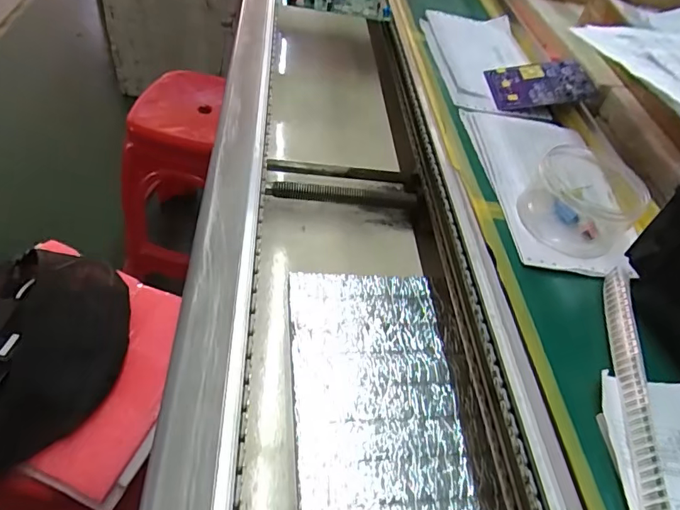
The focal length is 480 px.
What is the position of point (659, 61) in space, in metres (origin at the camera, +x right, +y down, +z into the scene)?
(0.338, -0.205, 0.503)

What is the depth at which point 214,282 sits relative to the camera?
0.344 m

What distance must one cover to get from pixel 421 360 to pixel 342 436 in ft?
0.355

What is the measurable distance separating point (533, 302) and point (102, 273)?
0.527m

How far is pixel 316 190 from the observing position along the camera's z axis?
55.4 cm

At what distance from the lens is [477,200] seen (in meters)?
0.451

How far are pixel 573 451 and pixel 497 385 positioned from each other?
0.063m

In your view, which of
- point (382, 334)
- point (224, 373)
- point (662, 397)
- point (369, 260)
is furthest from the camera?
point (369, 260)

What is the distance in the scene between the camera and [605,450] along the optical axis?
1.033ft

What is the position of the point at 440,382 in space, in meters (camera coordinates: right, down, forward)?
(0.094, 0.119, 0.446)

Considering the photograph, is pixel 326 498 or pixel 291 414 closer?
pixel 326 498

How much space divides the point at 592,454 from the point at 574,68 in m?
0.503

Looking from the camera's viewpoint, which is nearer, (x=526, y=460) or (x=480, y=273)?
(x=526, y=460)

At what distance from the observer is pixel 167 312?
0.619 metres

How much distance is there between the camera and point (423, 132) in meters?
0.556

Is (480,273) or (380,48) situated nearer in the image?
(480,273)

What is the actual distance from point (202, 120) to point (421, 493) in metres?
0.856

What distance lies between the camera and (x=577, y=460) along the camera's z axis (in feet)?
0.998

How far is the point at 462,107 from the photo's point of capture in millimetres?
571

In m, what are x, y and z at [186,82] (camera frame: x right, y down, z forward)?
(-0.341, -0.383, 1.056)

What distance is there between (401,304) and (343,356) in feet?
0.301

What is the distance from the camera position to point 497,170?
19.61 inches

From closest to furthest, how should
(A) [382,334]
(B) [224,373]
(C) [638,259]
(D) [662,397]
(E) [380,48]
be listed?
1. (B) [224,373]
2. (D) [662,397]
3. (C) [638,259]
4. (A) [382,334]
5. (E) [380,48]
